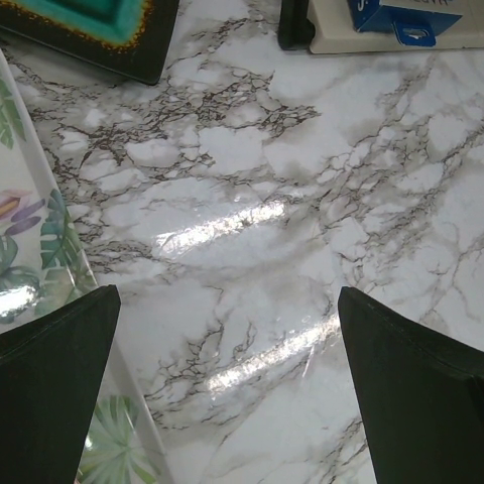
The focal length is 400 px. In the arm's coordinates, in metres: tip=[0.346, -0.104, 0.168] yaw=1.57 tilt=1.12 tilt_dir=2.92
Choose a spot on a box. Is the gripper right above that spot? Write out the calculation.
Box: at (415, 19)
Going straight down, the gripper lands at: (151, 311)
Offset right in the image ≈ 0.222 m
Offset up in the image ≈ 0.268 m
Image right, in the arm's axes = (cos(yaw), sin(yaw)) = (cos(1.57), sin(1.57)) = (0.001, 1.000)
Image up, in the arm's axes = (-sin(yaw), cos(yaw)) = (-1.000, 0.001)
Move = offset right × image right + offset up × image up = 0.222 × (0.001, 1.000) + 0.268 × (-1.000, 0.001) = (-0.268, 0.222) m
New position = tip + move = (0.346, -0.104) + (-0.268, 0.222) = (0.078, 0.118) m
Distance to move = √((-0.268)² + 0.222²) = 0.348 m
Lined up (within 0.02 m)? 0.348 ≥ 0.02, so no
